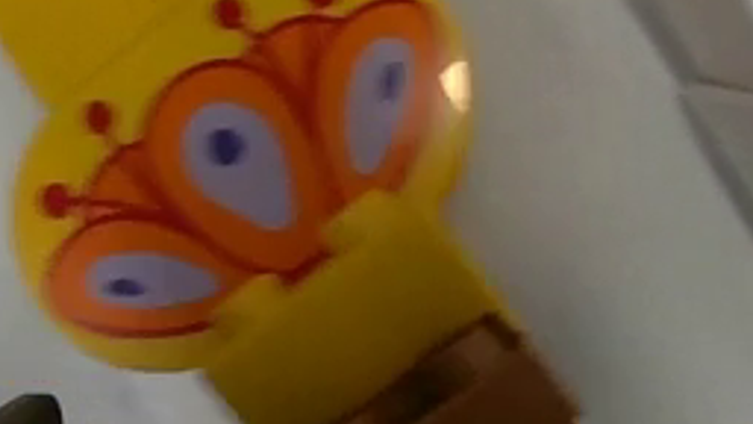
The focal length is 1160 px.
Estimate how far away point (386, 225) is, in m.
0.132
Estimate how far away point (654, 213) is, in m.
0.186
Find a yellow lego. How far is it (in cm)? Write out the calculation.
Location: (242, 166)
Endpoints: (15, 215), (465, 123)
Apparent size = √((465 − 15)² + (215 − 123)²) = 459 px
Real size ≈ 5.7 cm
Depth = focal length × real size / apparent size = 1160 × 5.7 / 459 = 14.4 cm
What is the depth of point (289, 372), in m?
0.134
